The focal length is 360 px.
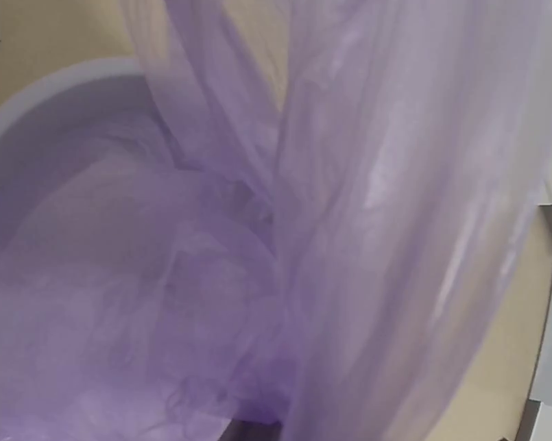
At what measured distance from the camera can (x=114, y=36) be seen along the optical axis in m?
0.37

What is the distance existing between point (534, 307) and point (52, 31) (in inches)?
86.39

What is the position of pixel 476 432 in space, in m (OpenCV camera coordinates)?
(0.777, 0.861, 1.177)

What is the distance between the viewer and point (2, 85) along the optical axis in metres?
0.30

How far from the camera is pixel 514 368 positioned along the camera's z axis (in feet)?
4.71

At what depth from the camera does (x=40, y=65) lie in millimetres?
327

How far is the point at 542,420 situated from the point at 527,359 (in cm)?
41.8

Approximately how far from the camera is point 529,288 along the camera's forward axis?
1504 mm

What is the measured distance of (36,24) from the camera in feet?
1.04

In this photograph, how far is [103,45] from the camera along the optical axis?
368mm

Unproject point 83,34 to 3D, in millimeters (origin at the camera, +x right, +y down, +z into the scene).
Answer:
(-226, -210, 351)

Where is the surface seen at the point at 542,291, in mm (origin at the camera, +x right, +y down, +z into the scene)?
(1501, 431, 1699)

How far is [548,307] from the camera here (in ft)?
6.09

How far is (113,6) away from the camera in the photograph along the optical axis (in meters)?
0.37
